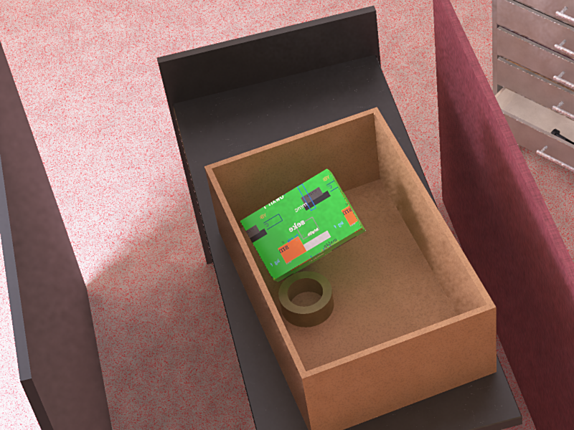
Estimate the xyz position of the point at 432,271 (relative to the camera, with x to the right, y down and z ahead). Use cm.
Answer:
(31.3, 12.3, 318.8)

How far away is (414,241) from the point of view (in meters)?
3.25

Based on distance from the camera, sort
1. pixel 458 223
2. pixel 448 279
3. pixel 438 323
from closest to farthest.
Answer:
pixel 438 323 < pixel 448 279 < pixel 458 223

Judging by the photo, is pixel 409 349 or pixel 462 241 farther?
pixel 462 241

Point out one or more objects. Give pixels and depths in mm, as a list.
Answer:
- box [303,226]: 3106 mm

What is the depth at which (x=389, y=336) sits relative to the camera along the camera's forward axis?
3.09 m

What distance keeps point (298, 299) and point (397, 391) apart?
1.176ft

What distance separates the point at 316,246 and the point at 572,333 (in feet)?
1.82

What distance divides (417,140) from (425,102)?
15.3 cm

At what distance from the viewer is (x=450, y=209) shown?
4.06 metres

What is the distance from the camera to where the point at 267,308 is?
2939mm

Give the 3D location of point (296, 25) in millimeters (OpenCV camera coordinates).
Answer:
(23, -454, 3542)

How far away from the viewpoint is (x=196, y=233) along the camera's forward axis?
13.672ft

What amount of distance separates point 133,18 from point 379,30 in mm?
804

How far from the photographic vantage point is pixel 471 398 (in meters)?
2.97

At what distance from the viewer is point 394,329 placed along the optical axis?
10.174 ft

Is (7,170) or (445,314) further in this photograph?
(445,314)

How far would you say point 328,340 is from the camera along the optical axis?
310.1 cm
